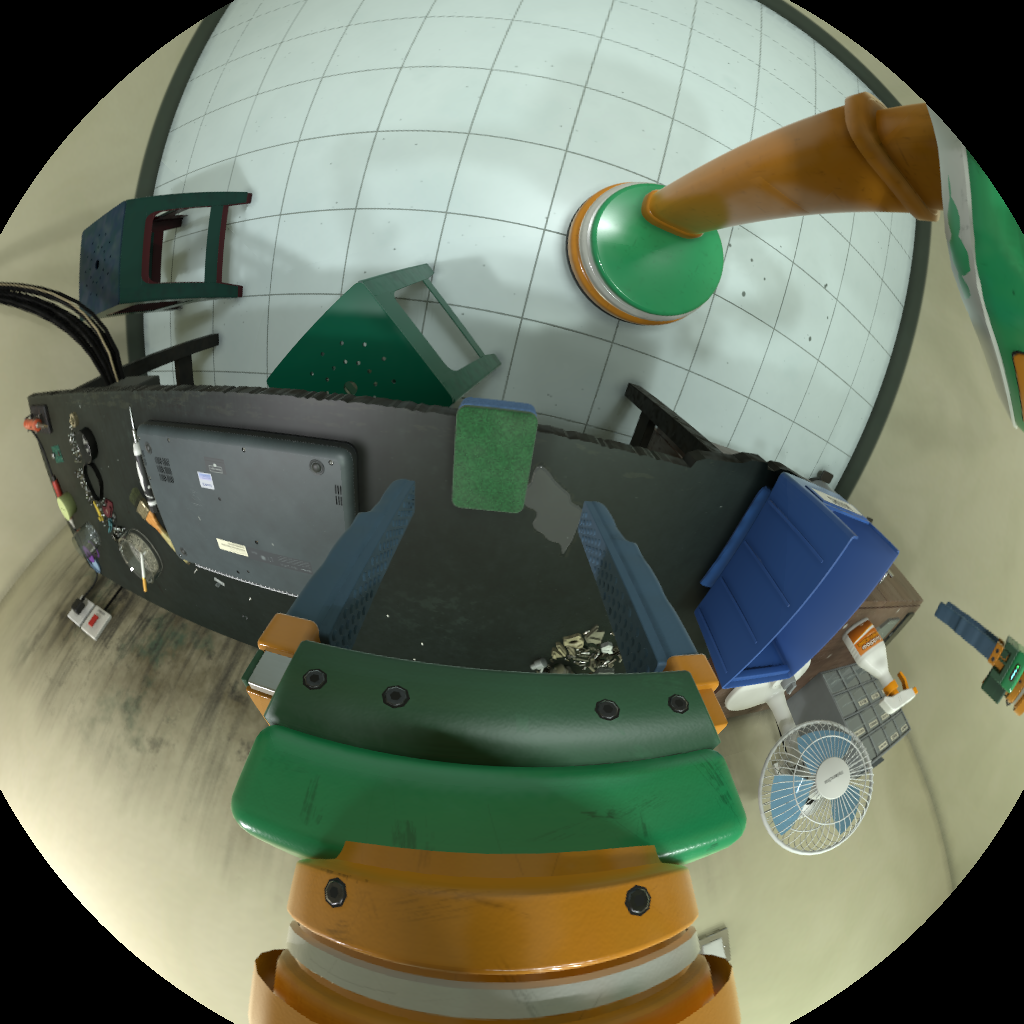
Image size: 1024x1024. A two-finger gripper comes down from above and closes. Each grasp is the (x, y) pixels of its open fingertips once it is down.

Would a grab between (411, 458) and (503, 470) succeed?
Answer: No

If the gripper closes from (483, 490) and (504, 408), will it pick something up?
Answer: No

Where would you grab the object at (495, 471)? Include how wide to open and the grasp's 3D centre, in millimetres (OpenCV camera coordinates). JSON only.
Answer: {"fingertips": [[446, 447], [541, 457]], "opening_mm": 86, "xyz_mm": [-16, -54, 310]}

